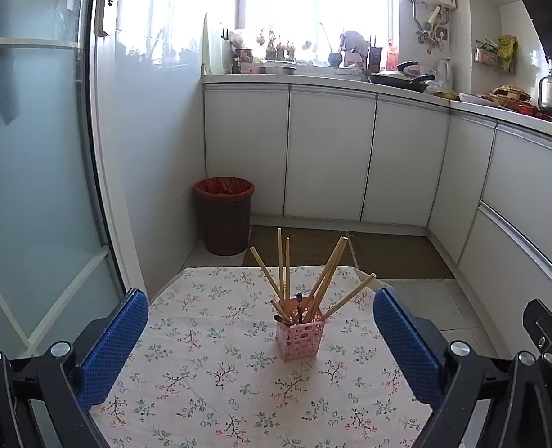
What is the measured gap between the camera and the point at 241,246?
127.6 centimetres

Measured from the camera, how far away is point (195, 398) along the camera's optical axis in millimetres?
391

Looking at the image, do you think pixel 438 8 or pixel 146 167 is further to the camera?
pixel 438 8

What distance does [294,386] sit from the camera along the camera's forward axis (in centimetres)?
43.2

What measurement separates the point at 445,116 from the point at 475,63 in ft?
1.826

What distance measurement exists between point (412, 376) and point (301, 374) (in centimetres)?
44.3

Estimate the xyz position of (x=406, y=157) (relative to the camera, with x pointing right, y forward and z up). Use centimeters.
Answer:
(64.7, 123.6, 32.2)

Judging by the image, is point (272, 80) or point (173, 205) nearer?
point (173, 205)

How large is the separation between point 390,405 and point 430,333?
17.46 inches

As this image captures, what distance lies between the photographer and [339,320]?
58.3 centimetres

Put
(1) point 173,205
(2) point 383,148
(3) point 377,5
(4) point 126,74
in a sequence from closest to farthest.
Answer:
(4) point 126,74 < (1) point 173,205 < (2) point 383,148 < (3) point 377,5

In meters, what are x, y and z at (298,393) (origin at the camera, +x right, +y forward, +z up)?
(0.042, 0.417, -0.295)

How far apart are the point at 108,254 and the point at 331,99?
3.588ft

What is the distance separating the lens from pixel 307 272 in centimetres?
71.6

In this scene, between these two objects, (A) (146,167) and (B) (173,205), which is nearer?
(A) (146,167)

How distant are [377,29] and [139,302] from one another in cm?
205.4

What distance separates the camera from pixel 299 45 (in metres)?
1.554

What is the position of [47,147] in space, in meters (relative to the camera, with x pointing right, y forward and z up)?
(-0.323, 0.282, 0.106)

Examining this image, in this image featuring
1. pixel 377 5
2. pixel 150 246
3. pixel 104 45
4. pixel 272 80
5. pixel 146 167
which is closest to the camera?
pixel 104 45

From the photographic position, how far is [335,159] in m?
1.279

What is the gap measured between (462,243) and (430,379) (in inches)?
48.92

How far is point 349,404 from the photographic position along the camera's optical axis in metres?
0.395

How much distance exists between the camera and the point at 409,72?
1.273 m
